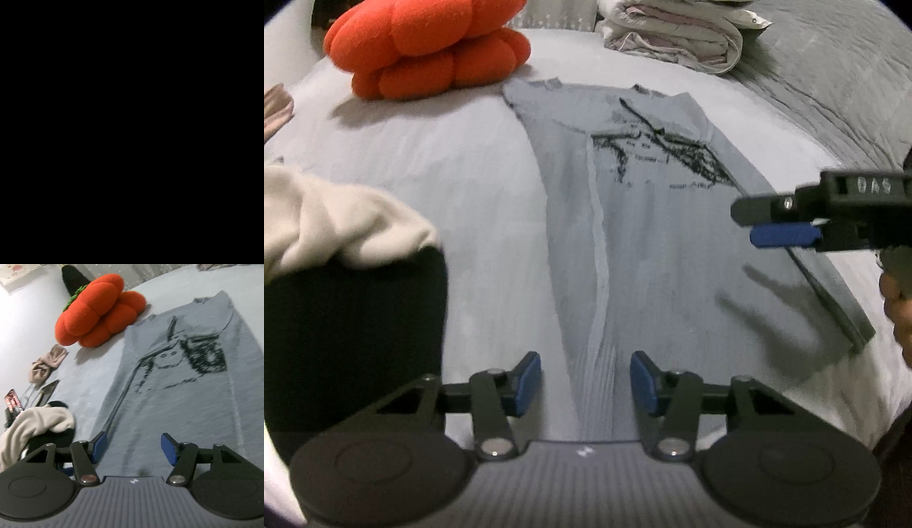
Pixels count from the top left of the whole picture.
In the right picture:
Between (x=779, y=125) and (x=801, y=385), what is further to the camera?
(x=779, y=125)

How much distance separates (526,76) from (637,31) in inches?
22.75

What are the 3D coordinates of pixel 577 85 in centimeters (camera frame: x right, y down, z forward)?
(-1.0, -33.6, 43.5)

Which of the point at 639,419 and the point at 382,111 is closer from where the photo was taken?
the point at 639,419

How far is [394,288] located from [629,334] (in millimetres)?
147

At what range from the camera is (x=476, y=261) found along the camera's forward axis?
0.195 m

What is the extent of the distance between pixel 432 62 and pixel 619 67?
0.437 metres

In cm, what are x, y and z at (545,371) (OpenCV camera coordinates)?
(-2.0, 4.6, 16.1)

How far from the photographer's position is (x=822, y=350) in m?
0.195

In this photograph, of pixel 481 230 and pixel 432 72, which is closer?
pixel 481 230

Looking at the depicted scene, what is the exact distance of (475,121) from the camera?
311 millimetres

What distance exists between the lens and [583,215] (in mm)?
235

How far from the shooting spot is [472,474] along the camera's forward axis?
47mm

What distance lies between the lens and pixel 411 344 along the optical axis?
0.486 ft

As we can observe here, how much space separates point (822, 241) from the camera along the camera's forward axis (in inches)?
5.90

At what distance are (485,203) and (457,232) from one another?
0.037 m

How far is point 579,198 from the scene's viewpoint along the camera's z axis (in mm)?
246

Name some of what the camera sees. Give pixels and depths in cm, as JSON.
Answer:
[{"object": "bed", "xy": [447, 170], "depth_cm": 25.0}, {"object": "grey T-shirt", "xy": [641, 228], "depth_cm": 23.6}]
